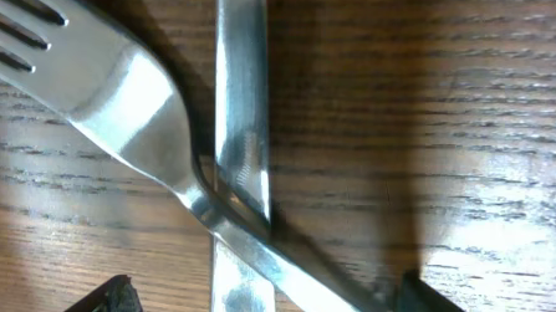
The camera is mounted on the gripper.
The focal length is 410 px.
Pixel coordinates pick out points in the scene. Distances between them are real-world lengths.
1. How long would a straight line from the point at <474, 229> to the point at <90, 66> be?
8.8 cm or so.
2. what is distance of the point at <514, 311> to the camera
It's roughly 9.7 cm from the lens.
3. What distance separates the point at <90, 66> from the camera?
Its depth is about 8.1 cm.
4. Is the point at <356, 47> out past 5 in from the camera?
no
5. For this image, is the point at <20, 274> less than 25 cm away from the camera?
yes
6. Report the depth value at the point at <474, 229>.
Roughly 8.9 cm from the viewpoint.
